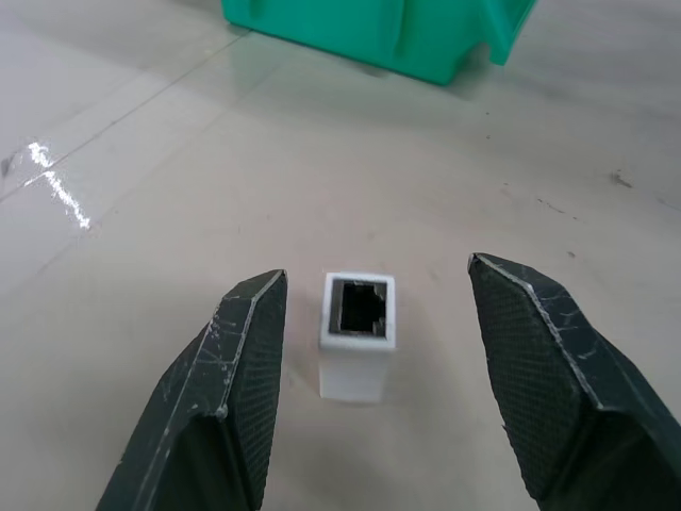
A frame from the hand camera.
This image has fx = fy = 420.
The straight-line distance between the white coupler at x=360, y=333 and the spot at pixel x=138, y=317 is 69 mm.
Judging by eye, the white coupler at x=360, y=333 is 89 mm from the camera.
The depth gap between the spot at pixel x=255, y=422 and the farther spot at pixel x=208, y=54 is 151 mm.
The estimated depth of the spot at pixel x=138, y=317 from the camera is 119 mm.
Depth-wise, of the spot at pixel x=165, y=155 and the spot at pixel x=414, y=444, the nearer is the spot at pixel x=414, y=444.
The image puts the spot at pixel x=98, y=137 at a depth of 173 mm.
The Euclidean distance from the spot at pixel x=165, y=155 to the spot at pixel x=567, y=361 measures 157 mm.
The z-distance from the camera to the spot at pixel x=567, y=361 is 62 mm.
